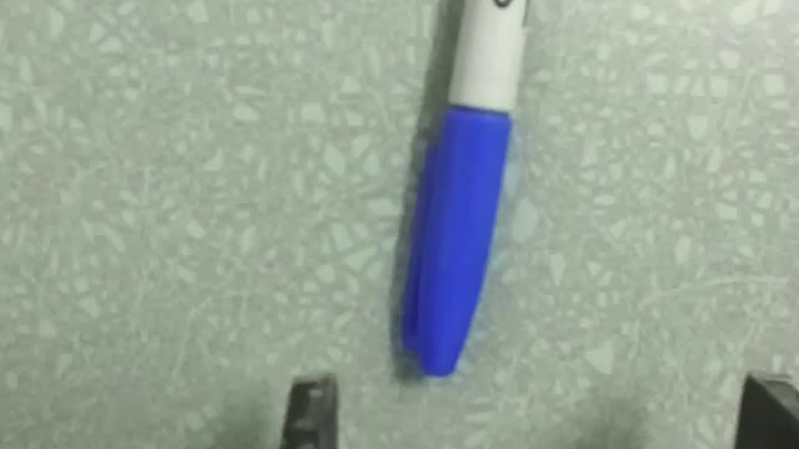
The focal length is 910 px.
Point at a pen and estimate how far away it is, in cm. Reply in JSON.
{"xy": [461, 178], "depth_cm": 16.6}
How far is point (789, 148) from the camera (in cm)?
17.8
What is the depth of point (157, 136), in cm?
17.3
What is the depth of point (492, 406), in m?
0.187
